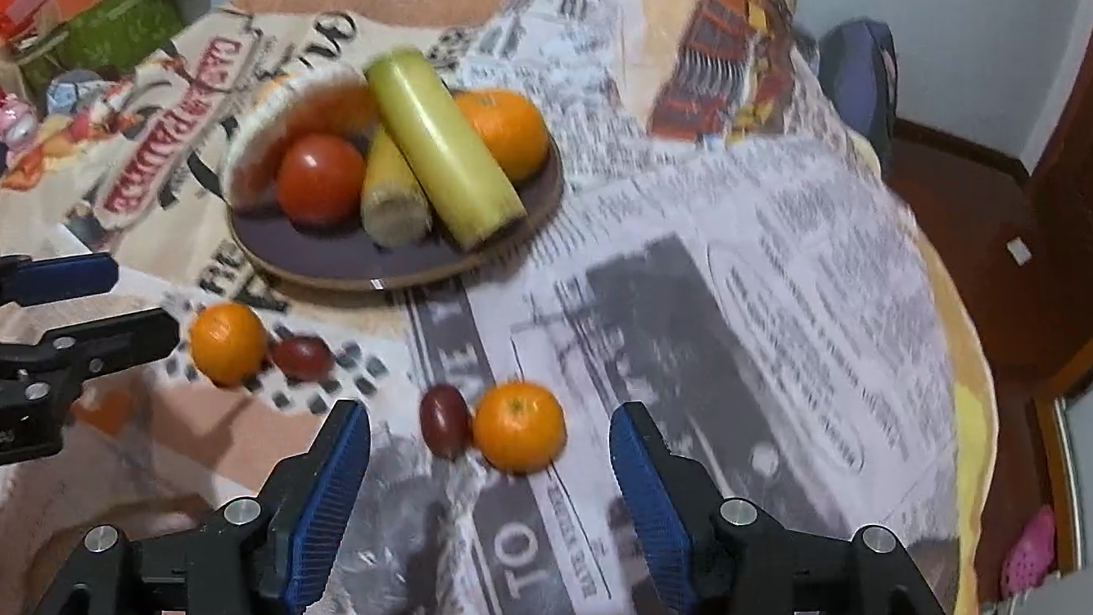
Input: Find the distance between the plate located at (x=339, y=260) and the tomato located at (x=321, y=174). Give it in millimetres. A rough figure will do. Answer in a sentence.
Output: The distance of the plate located at (x=339, y=260) from the tomato located at (x=321, y=174) is about 44 mm.
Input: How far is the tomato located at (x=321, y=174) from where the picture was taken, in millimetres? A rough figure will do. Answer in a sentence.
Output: The camera is separated from the tomato located at (x=321, y=174) by 237 mm.
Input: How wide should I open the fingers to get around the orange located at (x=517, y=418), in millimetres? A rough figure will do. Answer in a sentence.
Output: To fit around the orange located at (x=517, y=418), the fingers should spread 33 mm.
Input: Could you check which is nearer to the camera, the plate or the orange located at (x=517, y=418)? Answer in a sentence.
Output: Out of the plate and the orange located at (x=517, y=418), closest to the camera is the orange.
